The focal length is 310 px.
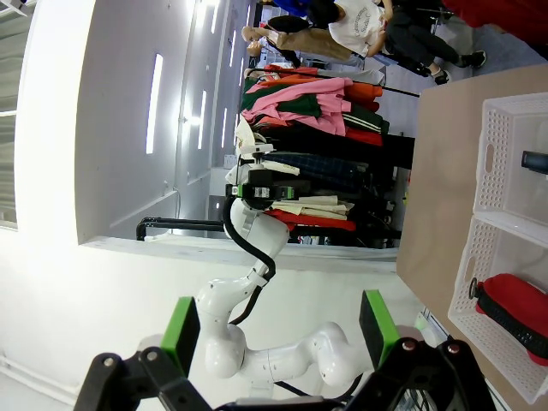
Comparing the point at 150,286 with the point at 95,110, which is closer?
the point at 150,286

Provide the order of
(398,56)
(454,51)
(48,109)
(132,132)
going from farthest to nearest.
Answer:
(132,132), (398,56), (454,51), (48,109)

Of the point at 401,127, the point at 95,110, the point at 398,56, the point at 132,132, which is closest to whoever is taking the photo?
the point at 95,110

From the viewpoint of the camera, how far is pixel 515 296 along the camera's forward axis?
36.3cm

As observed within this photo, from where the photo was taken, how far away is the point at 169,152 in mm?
3250

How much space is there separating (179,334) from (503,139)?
0.605 m

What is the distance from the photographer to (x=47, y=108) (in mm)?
1398

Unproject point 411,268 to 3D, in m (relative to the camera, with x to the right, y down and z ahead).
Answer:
(0.407, 0.173, 0.853)

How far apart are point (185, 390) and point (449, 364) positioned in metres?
0.084

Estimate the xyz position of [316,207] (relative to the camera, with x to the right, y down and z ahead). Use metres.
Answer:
(0.266, -0.018, 1.980)

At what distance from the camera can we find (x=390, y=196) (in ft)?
10.518

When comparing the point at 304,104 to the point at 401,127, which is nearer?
the point at 304,104

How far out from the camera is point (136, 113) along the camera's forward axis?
232.6 cm

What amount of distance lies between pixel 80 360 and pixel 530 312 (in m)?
2.290

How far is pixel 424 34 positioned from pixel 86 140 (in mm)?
2129

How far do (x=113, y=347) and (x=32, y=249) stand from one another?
31.64 inches

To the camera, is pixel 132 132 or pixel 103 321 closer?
pixel 103 321

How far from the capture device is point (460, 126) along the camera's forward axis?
63.6 centimetres

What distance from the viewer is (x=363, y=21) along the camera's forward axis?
1770 millimetres

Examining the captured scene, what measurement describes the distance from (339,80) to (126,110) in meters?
1.597

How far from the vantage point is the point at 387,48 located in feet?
5.964

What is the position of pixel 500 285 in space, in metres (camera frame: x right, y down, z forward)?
(0.373, 0.124, 0.406)

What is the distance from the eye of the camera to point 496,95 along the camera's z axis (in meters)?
0.495
